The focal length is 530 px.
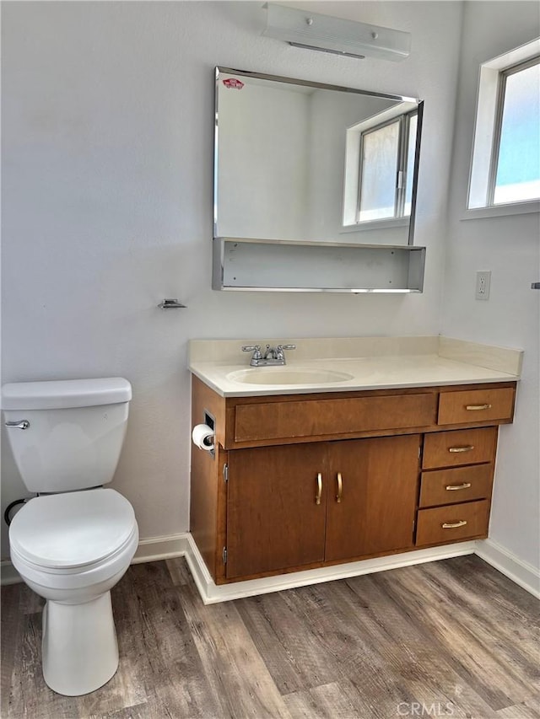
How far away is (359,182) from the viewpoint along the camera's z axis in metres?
2.36

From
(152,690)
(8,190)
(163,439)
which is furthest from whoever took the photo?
(163,439)

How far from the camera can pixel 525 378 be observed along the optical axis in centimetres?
218

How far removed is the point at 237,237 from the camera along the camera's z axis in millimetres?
2166

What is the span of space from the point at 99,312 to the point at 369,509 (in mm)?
1315

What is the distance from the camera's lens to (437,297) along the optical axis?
262cm

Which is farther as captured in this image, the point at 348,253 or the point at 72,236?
the point at 348,253

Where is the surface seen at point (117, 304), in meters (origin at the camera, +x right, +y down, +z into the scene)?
(-0.60, -0.22, 2.10)

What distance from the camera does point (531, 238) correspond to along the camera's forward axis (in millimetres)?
2129

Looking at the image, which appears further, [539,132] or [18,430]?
[539,132]

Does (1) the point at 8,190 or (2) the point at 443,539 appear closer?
(1) the point at 8,190

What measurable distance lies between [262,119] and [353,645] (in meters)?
1.98

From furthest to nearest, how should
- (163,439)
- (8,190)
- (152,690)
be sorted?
(163,439) > (8,190) > (152,690)

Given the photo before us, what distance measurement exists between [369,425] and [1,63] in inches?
71.5

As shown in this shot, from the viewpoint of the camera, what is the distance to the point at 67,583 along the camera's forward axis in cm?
147

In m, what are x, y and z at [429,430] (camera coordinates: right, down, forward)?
(0.63, 0.28, 2.12)

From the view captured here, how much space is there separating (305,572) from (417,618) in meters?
0.45

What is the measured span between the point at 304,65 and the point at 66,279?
1311 millimetres

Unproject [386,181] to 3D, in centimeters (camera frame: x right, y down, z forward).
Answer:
(53, -81, 242)

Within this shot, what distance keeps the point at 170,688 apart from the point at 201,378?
1.02 m

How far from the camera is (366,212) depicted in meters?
2.39

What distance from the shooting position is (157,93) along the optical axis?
2.04 meters

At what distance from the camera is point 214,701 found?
1.55 meters
